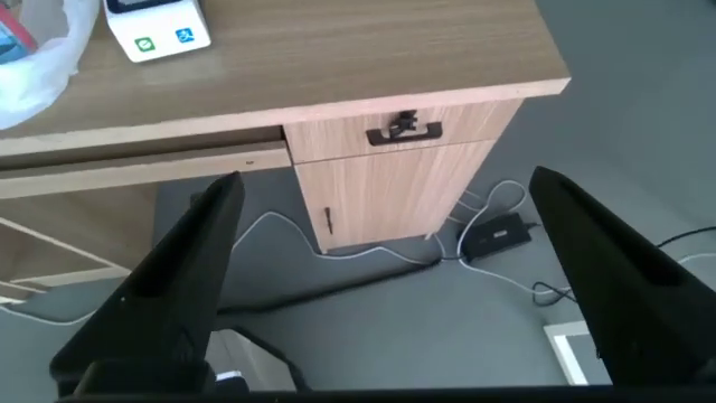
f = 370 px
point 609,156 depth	48.5 inches
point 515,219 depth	43.4 inches
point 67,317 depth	34.5 inches
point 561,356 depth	38.0 inches
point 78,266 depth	32.5 inches
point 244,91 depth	16.6 inches
